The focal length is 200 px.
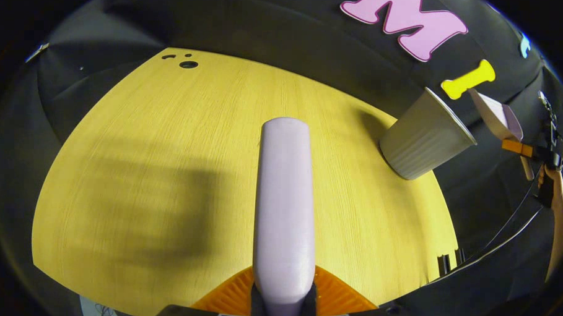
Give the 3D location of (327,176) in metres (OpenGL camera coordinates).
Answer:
(0.096, -0.043, -0.400)

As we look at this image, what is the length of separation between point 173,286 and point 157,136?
0.281 metres

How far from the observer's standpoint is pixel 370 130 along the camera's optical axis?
0.610m

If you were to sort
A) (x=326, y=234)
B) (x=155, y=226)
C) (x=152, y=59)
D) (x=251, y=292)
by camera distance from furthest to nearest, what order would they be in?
(x=152, y=59), (x=326, y=234), (x=155, y=226), (x=251, y=292)

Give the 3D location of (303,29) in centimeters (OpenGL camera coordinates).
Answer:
(6.5, 43.8, -46.9)

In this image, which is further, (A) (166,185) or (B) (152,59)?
(B) (152,59)

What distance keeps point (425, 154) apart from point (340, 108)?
31.5cm

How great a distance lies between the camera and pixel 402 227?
1.295ft

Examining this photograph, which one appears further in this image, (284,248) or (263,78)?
(263,78)

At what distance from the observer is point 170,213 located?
0.787ft

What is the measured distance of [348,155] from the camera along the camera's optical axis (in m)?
0.472

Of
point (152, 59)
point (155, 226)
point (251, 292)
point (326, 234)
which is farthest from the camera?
point (152, 59)

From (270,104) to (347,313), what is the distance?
48.6 cm

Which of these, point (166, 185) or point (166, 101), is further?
point (166, 101)

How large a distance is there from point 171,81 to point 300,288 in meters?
0.535

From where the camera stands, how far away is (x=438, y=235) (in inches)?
17.37

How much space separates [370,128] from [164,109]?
0.602m

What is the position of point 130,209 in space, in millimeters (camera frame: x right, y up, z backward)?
(-218, -77, -217)

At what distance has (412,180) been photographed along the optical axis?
1.776ft

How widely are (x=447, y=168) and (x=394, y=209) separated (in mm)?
558

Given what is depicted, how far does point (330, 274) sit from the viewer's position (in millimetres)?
107

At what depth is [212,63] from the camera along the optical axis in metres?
0.526

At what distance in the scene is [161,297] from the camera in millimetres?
157
